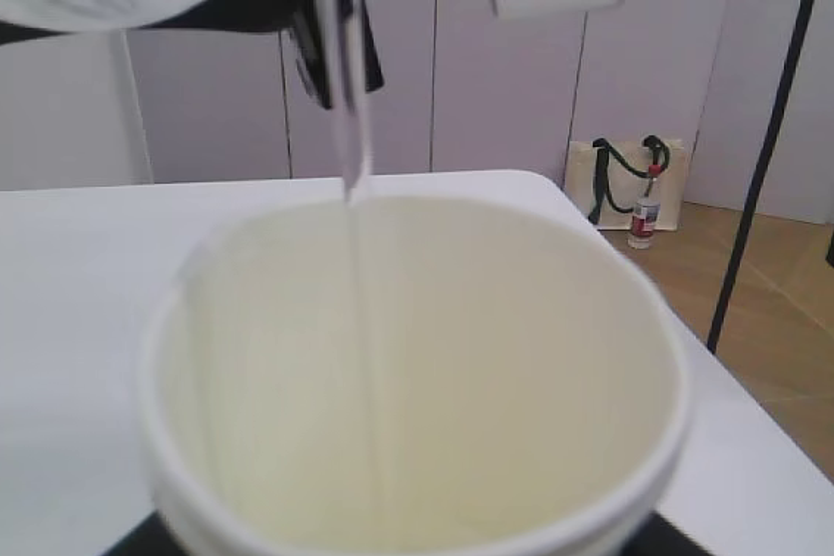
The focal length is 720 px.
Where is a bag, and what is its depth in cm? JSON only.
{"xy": [606, 175], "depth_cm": 217.7}
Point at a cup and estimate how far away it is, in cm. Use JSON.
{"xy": [405, 319], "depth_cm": 12.3}
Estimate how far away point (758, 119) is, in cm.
213.8
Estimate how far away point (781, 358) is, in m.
1.61
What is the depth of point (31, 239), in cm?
39.9
